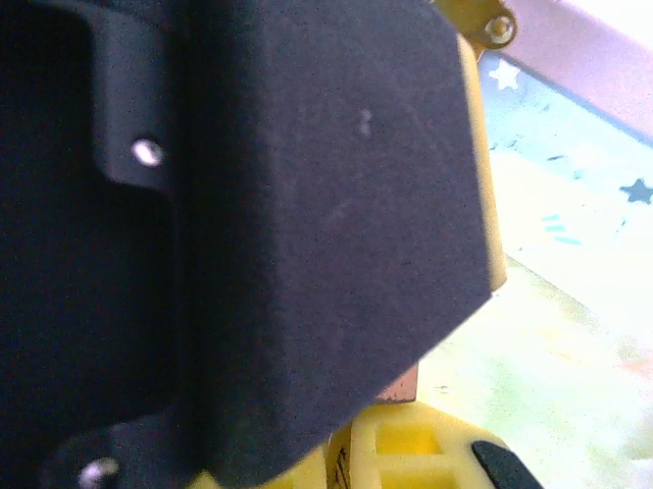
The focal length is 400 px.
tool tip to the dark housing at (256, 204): 7.4 cm.
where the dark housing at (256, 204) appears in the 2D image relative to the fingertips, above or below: Above.
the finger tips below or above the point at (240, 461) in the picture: Above.
